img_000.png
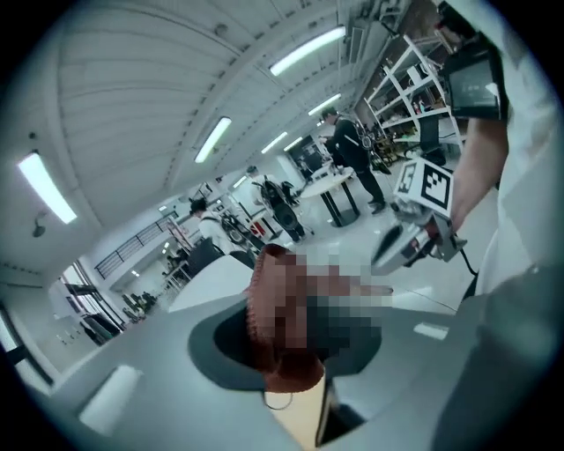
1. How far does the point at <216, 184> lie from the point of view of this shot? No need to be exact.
4.1 m.
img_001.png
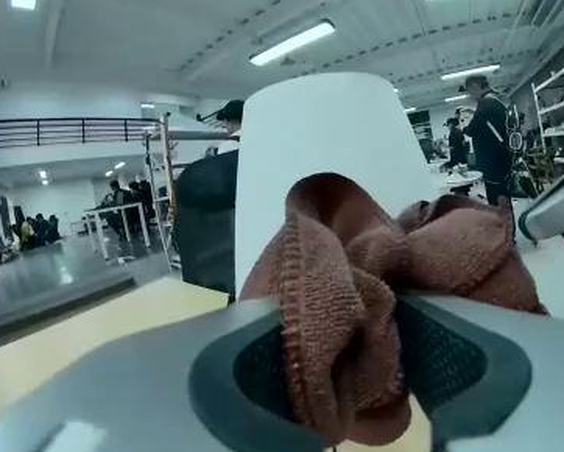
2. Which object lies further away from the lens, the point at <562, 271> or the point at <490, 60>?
The point at <490, 60>.
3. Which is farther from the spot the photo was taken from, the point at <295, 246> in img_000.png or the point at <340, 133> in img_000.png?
The point at <295, 246> in img_000.png.
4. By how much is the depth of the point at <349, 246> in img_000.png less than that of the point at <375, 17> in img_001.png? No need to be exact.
0.4 m.
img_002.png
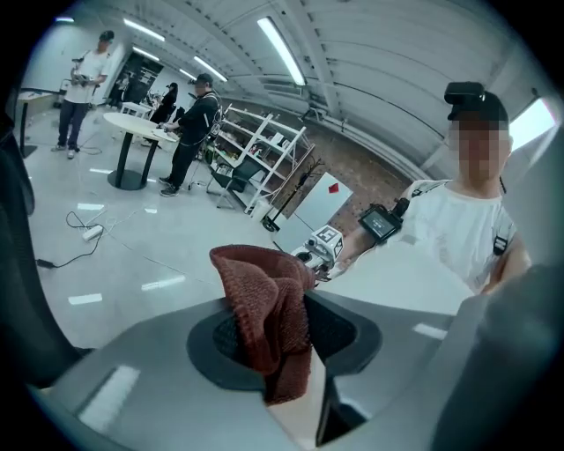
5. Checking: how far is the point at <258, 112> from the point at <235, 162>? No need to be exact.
2.0 m.
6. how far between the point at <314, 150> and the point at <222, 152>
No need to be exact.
2.4 m.
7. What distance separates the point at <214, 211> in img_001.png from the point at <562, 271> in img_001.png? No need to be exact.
2.2 m.
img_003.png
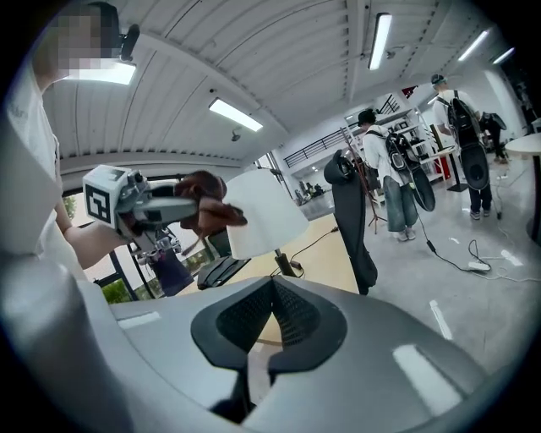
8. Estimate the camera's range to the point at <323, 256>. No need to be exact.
0.5 m.
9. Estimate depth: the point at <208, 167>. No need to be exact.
3.0 m.
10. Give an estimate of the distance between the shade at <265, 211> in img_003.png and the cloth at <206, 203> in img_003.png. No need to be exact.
0.1 m.
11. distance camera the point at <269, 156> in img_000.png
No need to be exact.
4.5 m.
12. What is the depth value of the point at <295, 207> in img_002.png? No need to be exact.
2.8 m.
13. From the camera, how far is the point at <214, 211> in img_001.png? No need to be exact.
0.8 m.
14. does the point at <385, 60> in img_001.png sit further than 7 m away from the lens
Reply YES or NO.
NO.
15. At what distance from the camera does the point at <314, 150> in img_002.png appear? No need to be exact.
2.6 m.
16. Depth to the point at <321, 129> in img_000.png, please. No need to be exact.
4.2 m.
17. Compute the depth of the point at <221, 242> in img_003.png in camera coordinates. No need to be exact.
2.1 m.
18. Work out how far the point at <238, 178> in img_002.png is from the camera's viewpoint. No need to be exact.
2.0 m.
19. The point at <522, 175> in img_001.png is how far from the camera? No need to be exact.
1.3 m.
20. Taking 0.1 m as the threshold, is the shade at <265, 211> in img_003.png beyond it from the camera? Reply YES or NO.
YES.
